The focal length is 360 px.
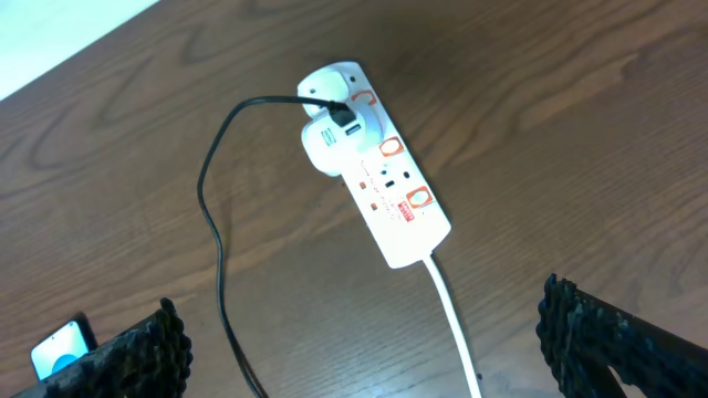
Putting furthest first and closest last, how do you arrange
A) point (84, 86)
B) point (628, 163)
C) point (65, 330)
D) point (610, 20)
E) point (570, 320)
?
point (84, 86) > point (65, 330) > point (610, 20) > point (628, 163) > point (570, 320)

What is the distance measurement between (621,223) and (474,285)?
0.443ft

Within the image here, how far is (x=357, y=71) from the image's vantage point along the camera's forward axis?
13.82 inches

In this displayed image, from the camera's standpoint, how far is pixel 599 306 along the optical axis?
7.5cm

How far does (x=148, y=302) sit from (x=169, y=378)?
35.2 centimetres

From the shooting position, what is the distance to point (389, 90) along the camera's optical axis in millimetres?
366

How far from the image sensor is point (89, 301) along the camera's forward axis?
1.321 ft

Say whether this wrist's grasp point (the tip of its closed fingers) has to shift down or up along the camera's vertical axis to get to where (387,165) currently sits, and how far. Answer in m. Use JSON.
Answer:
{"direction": "up", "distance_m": 0.064}

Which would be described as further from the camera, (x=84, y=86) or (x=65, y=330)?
(x=84, y=86)

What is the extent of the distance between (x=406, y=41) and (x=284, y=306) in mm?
297

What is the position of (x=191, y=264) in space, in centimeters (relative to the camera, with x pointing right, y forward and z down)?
(-17.0, 38.4, 7.3)

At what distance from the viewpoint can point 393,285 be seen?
338 millimetres

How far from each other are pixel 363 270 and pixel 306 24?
0.273 metres

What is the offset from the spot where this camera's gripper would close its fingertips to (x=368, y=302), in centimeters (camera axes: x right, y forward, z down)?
(1.8, 24.6, 6.5)

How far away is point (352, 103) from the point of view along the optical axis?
1.024 feet

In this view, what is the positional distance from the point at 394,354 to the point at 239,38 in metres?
0.377

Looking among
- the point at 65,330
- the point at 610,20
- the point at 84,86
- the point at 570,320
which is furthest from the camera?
the point at 84,86

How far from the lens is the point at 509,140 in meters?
0.335

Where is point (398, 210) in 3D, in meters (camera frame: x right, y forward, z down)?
(0.043, 0.321, 0.012)

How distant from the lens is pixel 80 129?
0.438 m

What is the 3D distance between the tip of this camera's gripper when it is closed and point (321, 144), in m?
0.231

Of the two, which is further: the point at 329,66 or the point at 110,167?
the point at 110,167

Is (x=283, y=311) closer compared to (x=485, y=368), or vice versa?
(x=485, y=368)

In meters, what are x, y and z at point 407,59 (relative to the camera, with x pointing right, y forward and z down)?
(0.058, 0.367, -0.141)

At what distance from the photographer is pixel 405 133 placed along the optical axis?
0.356 meters

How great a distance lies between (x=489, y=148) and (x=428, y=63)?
4.18 inches

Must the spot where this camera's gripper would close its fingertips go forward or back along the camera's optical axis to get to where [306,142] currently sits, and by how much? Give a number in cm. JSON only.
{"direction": "forward", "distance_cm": 21.9}
